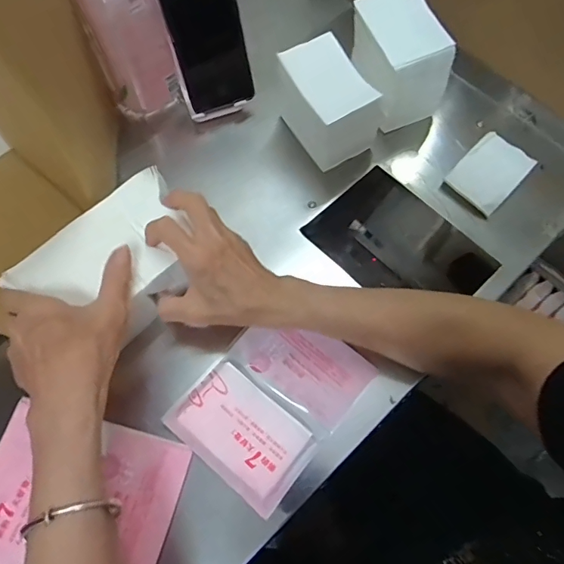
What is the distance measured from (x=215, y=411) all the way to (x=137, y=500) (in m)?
0.093

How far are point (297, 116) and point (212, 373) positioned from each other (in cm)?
31.8

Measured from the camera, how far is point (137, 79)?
0.504 meters

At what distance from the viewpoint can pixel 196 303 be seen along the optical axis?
393 mm

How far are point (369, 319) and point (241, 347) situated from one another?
130mm

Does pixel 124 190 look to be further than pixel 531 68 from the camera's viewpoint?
No

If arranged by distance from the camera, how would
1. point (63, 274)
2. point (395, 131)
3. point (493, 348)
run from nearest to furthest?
point (493, 348) → point (63, 274) → point (395, 131)

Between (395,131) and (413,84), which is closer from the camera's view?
(413,84)

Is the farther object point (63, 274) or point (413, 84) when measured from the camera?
point (413, 84)

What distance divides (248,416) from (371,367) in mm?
122

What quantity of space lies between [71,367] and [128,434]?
0.114 metres

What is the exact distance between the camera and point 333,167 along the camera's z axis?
20.38 inches

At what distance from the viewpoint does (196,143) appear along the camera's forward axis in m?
0.542

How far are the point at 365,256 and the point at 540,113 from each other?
26.9cm

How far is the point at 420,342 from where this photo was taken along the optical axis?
1.204 ft

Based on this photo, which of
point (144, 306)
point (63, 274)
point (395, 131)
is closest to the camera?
point (63, 274)

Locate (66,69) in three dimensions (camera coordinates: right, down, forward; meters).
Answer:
(-0.221, -0.217, 0.458)

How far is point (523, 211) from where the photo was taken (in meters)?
0.481

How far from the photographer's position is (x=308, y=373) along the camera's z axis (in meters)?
0.419

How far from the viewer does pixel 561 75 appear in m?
0.465

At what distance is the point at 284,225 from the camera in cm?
49.2

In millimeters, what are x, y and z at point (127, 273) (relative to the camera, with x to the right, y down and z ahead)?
(-128, -7, 371)

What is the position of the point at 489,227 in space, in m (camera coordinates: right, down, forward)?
(0.224, -0.058, 0.484)
